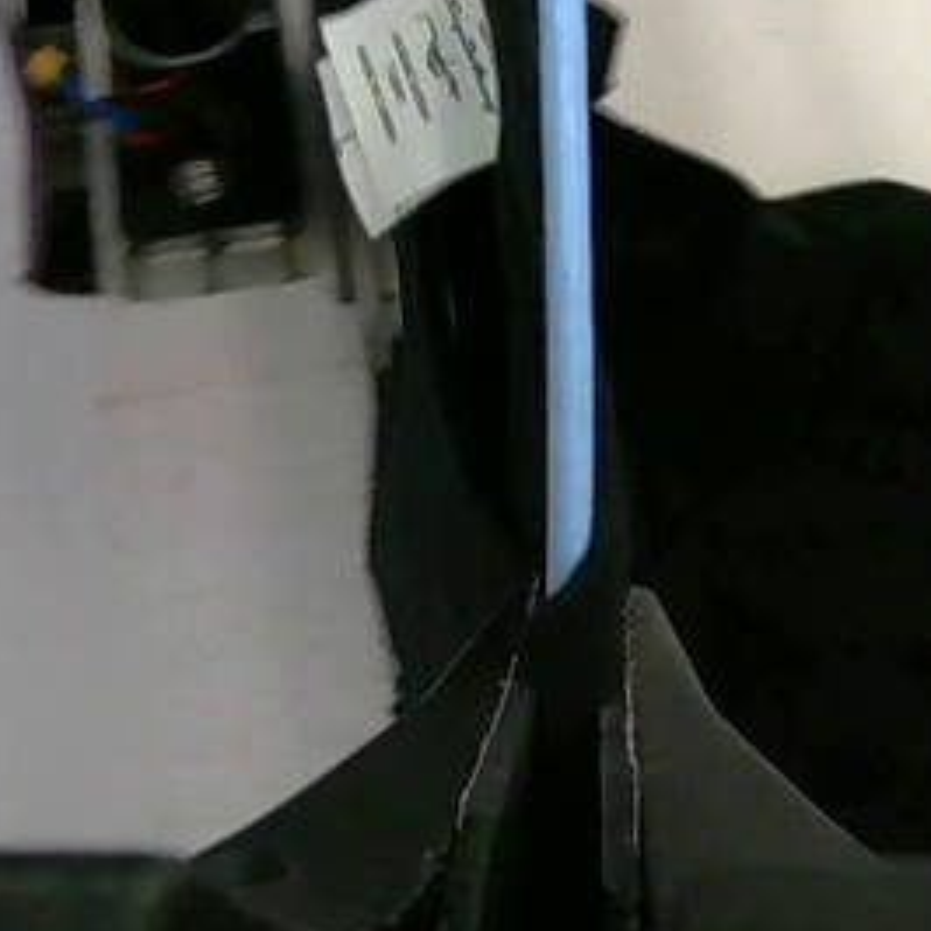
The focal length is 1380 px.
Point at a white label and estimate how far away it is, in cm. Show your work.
Position in the image: (407, 68)
Opposite edges: (331, 115), (495, 79)
Span in the image = sqrt((495 - 331)^2 + (115 - 79)^2) = 168 px
Physical span: about 2.5 cm
Distance from the camera = focal length * physical span / span in the image = 1380 * 2.5 / 168 = 20.5 cm
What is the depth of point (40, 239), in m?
0.519
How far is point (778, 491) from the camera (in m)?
0.483
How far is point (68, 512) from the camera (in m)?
0.487
